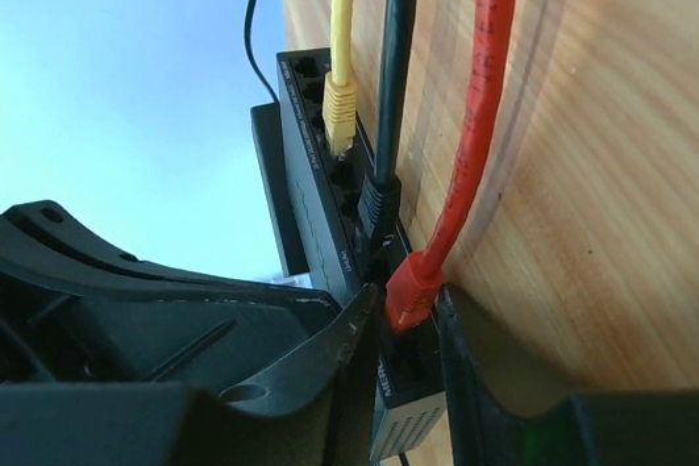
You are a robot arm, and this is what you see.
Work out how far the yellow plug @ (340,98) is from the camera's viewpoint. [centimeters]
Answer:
16.9 cm.
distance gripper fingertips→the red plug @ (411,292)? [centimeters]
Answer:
1.1 cm.
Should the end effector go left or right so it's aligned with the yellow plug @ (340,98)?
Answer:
Left.
